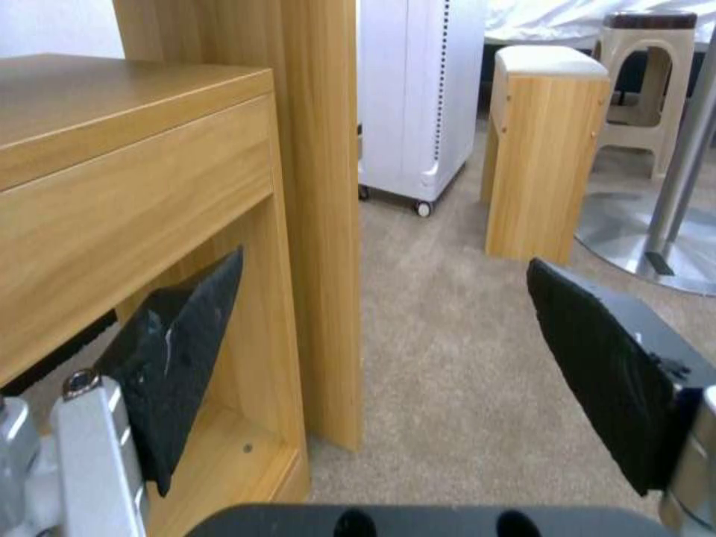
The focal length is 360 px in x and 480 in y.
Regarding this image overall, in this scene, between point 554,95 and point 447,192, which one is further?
point 447,192

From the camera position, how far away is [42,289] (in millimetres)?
215

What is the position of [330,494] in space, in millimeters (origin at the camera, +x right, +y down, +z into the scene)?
(-44, 293, 634)

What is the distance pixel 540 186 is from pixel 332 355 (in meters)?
0.749

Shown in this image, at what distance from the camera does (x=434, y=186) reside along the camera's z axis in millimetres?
1245

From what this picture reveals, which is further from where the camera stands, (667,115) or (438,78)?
(667,115)

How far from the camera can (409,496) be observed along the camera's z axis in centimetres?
62.3

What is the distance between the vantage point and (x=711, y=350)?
2.586 feet

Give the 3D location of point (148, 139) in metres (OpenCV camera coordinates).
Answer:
(-0.154, -0.073, 0.268)

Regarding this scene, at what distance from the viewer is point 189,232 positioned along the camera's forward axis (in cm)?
30.4

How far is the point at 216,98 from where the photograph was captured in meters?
0.309

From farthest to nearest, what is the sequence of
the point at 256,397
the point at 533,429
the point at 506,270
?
the point at 506,270 → the point at 533,429 → the point at 256,397

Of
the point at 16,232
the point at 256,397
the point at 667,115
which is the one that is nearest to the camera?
the point at 16,232

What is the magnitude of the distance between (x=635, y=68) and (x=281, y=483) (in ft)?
6.651

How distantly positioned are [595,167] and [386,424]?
139.3 centimetres

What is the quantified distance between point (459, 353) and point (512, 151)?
0.456 metres

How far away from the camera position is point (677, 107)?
1.430 meters

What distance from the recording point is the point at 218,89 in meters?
0.309

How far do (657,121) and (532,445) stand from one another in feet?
5.005

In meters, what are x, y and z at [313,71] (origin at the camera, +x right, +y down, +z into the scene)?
(-0.049, -0.173, 0.419)

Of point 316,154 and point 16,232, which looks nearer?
point 16,232

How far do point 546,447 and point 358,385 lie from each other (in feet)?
1.199

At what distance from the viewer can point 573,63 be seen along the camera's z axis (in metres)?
0.927
